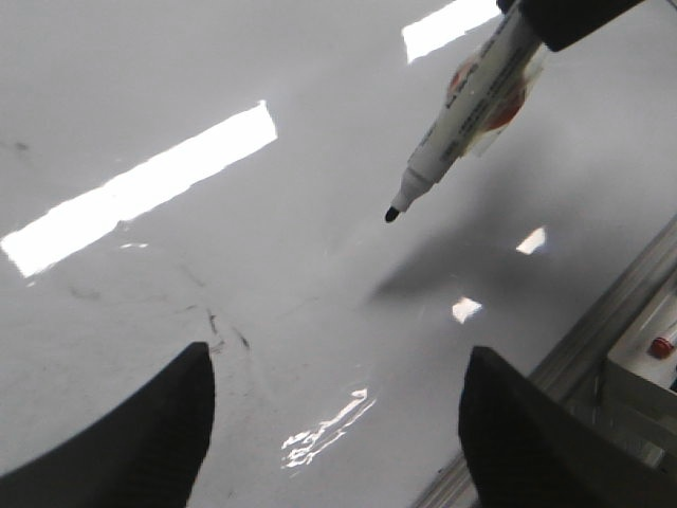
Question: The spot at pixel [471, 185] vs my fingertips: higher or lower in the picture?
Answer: higher

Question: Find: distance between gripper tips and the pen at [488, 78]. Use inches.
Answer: 5.2 in

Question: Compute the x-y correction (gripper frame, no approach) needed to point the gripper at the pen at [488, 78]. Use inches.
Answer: right: 2.2 in, then up: 2.3 in

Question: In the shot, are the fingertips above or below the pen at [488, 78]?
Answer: below

